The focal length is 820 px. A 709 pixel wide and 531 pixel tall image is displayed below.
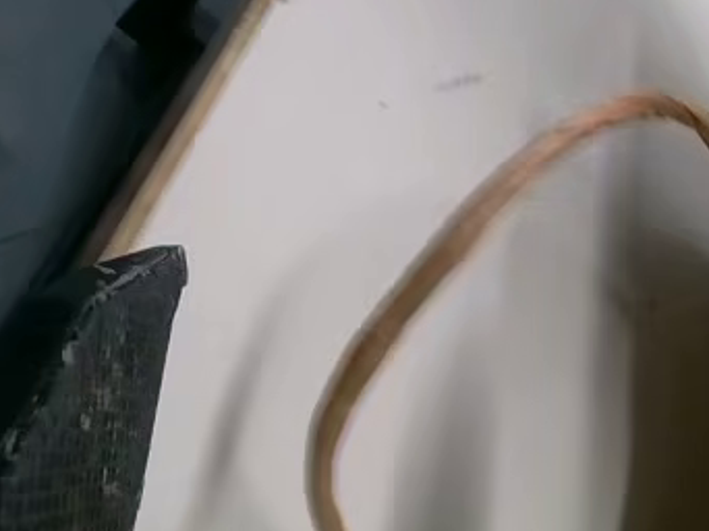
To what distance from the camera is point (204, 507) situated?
0.376 ft

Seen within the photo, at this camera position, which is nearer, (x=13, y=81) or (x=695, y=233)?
(x=695, y=233)

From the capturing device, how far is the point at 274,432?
12.5cm

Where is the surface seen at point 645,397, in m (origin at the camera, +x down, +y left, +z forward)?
(0.030, -0.066, 0.187)

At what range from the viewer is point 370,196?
5.94 inches

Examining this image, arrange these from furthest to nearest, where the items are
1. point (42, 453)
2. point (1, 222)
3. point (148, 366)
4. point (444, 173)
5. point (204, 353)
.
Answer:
point (1, 222) → point (444, 173) → point (204, 353) → point (148, 366) → point (42, 453)

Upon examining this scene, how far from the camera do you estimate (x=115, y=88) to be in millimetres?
1008

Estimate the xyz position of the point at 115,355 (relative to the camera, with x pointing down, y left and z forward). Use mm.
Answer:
(9, 23, 82)

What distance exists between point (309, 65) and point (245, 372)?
6.0 centimetres

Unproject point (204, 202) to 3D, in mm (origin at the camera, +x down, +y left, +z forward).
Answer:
(-10, 24, 130)

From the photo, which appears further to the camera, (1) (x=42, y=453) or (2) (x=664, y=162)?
(2) (x=664, y=162)

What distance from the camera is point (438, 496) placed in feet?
0.464

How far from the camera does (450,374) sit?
0.493 ft

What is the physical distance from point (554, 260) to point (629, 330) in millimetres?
28

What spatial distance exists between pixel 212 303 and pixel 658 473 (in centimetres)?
11.3

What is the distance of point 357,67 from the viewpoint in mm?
159

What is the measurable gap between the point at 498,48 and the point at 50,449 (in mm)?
150

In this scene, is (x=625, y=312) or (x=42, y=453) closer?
(x=42, y=453)

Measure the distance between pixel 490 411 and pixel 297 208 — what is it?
53 mm

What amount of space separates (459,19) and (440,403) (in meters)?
0.088

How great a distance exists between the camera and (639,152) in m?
0.213

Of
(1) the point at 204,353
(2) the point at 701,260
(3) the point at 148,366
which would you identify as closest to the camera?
(3) the point at 148,366

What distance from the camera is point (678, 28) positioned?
0.253 metres
